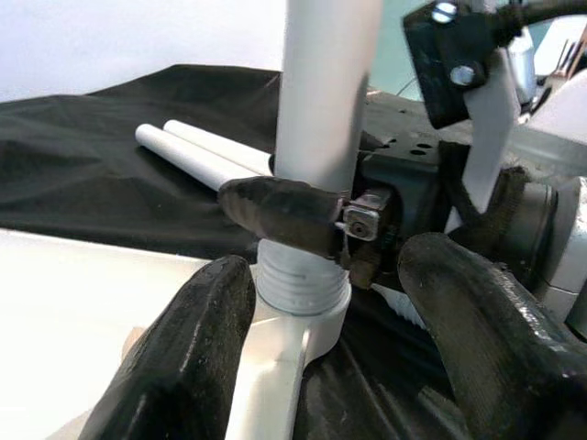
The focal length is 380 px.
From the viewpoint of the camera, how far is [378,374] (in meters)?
0.189

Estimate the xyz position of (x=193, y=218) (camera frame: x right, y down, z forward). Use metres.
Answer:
(-0.078, -0.004, 0.268)

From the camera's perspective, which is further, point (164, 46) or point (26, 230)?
point (164, 46)

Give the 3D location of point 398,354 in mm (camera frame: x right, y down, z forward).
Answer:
(53, 71, 199)

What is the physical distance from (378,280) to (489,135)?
0.214 feet

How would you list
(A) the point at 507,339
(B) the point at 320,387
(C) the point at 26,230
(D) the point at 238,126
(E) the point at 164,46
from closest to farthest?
(A) the point at 507,339
(B) the point at 320,387
(C) the point at 26,230
(D) the point at 238,126
(E) the point at 164,46

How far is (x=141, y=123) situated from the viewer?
40.2 centimetres

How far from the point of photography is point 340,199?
13.0 cm

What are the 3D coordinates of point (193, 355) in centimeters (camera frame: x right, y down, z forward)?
(-1.8, 2.2, 6.1)

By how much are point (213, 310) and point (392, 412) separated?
14.2 cm

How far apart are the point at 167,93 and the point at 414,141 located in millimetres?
419

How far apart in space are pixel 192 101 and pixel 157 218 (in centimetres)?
26.7

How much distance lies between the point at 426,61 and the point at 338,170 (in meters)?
0.052

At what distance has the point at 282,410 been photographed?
0.157m

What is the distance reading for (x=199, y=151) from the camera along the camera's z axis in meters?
0.327

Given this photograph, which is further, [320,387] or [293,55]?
[320,387]

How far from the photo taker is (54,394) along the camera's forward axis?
0.493ft

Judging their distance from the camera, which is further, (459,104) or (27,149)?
(27,149)

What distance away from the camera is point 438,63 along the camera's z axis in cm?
11.0

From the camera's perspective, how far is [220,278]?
81 mm

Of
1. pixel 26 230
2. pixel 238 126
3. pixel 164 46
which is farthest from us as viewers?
pixel 164 46

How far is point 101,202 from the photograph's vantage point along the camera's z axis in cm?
26.0

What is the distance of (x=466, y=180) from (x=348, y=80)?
55mm
